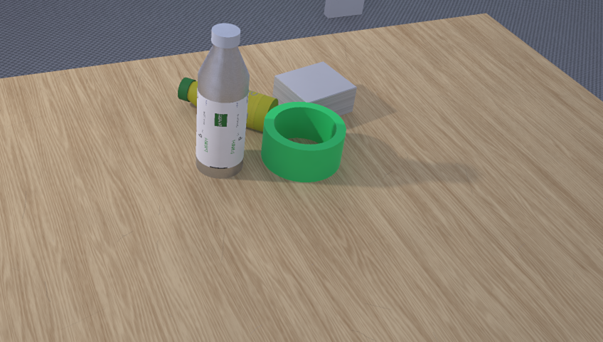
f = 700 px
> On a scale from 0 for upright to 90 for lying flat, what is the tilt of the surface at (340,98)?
0 degrees
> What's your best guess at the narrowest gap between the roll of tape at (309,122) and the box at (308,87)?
1 cm
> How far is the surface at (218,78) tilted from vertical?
23 degrees
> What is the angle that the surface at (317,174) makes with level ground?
90 degrees
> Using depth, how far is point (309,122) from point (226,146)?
14 cm
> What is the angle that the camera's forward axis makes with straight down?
51 degrees
